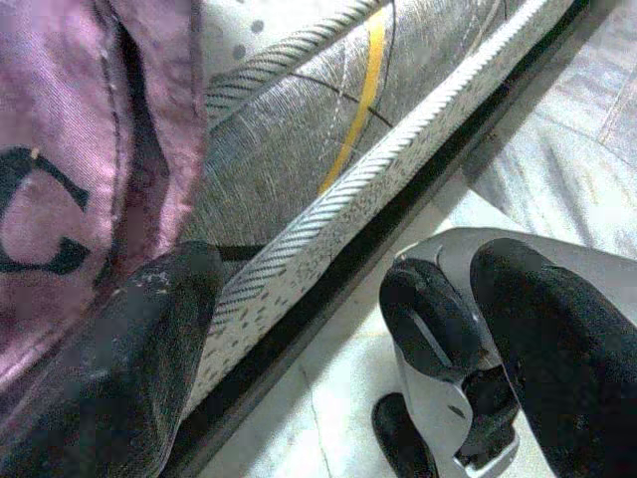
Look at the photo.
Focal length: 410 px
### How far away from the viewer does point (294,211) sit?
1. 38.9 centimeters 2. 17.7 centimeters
2

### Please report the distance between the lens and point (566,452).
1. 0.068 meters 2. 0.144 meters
1

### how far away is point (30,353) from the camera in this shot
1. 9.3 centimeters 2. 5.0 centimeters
1

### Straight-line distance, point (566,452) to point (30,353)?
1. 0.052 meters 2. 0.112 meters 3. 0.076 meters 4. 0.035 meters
2

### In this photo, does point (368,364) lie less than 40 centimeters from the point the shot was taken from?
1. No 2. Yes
1

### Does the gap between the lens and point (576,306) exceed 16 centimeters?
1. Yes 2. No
2

